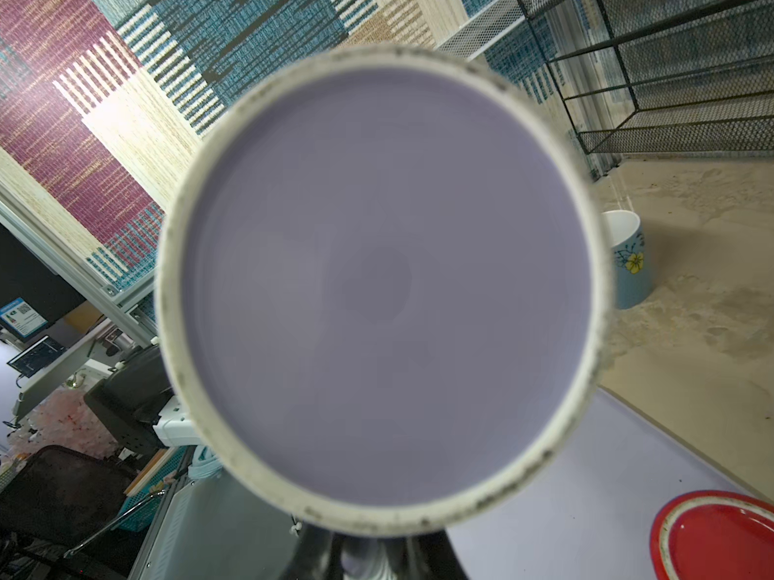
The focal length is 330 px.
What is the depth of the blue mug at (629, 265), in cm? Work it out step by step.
Actual size ≈ 11.6 cm
Opposite edges: (622, 209), (635, 304)
Size in the image = √((635 − 622)² + (304 − 209)²) = 96 px
Distance = focal length × actual size ÷ size in the image = 330 × 11.6 ÷ 96 = 39.9 cm
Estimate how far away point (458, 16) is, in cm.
62.6
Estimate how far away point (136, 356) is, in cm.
41.9
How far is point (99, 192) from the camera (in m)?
0.610
